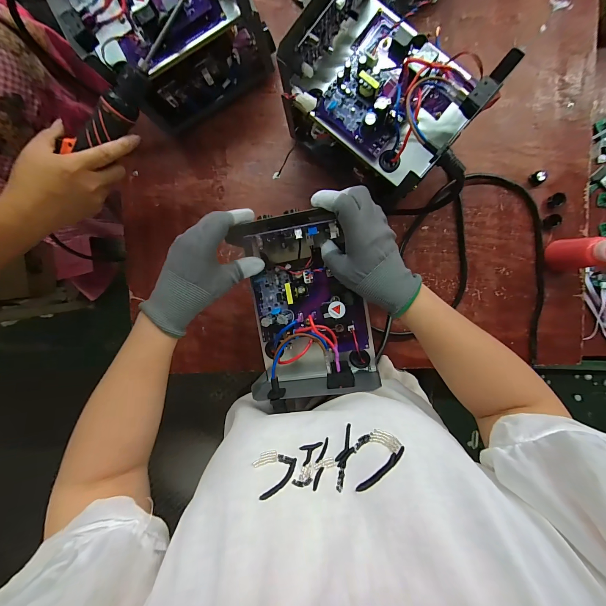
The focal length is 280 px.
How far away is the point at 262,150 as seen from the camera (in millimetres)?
498

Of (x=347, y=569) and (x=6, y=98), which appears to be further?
(x=6, y=98)

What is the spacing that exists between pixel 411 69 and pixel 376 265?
217 mm

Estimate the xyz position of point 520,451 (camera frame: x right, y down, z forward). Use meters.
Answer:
(0.169, 0.115, 0.221)

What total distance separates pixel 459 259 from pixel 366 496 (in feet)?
1.36

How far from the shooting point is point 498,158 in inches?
18.24

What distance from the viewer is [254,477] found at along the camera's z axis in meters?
0.22

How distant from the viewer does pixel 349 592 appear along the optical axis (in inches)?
6.22

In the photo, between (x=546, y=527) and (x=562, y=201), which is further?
(x=562, y=201)

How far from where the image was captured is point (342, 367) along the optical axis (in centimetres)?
33.2

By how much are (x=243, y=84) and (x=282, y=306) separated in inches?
15.41

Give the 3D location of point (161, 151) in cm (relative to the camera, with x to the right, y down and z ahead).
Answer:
(-26.1, -28.0, 52.5)

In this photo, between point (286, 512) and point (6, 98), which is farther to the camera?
point (6, 98)

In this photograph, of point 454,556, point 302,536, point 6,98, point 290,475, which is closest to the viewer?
point 454,556

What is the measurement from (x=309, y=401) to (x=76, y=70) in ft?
2.27

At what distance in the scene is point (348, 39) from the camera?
1.175 ft

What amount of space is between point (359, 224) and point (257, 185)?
28.7 cm

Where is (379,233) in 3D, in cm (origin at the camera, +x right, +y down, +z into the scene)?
(8.0, -7.2, 29.6)

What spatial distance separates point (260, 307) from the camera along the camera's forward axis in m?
0.38

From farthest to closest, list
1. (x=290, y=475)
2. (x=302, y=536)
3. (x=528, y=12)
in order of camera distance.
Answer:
(x=528, y=12) → (x=290, y=475) → (x=302, y=536)

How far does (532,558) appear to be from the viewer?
165 mm

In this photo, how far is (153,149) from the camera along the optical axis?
0.53m

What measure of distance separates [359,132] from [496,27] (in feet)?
1.11
